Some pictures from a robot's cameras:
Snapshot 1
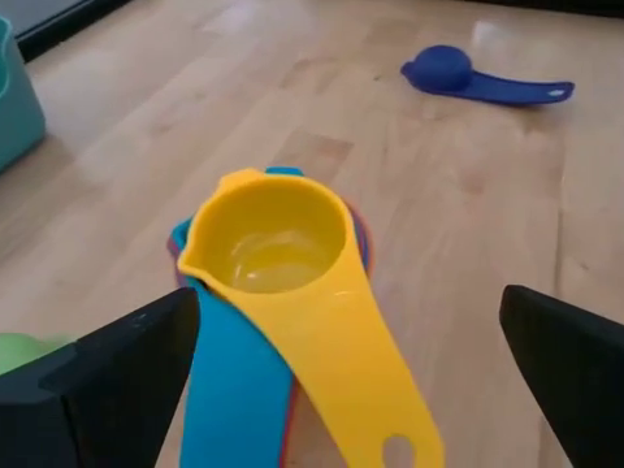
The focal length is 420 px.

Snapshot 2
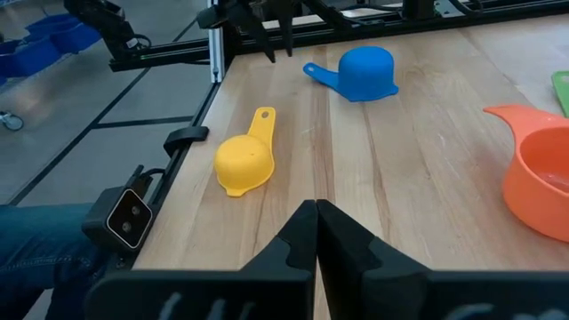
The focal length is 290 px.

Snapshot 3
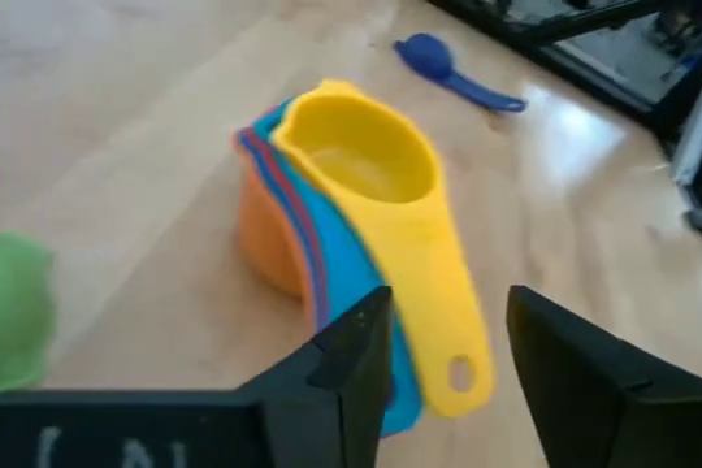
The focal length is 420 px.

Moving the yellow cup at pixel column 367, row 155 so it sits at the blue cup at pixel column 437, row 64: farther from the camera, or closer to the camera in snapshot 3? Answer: Farther
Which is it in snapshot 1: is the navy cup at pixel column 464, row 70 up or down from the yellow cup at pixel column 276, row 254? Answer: Up
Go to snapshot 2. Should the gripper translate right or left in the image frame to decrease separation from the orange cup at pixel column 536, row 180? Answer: Right
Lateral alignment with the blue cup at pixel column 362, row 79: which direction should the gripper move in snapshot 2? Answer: Right
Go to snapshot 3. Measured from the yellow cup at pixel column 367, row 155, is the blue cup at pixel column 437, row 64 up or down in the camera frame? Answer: Up
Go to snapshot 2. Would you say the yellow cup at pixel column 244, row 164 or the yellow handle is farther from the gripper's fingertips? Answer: The yellow handle
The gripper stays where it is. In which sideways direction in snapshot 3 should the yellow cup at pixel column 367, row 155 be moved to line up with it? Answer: Right
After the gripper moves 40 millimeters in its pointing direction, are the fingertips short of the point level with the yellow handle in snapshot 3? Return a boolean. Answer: False
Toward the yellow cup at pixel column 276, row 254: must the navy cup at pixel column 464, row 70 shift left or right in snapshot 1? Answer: Left
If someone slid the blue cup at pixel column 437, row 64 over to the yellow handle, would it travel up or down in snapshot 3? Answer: Down
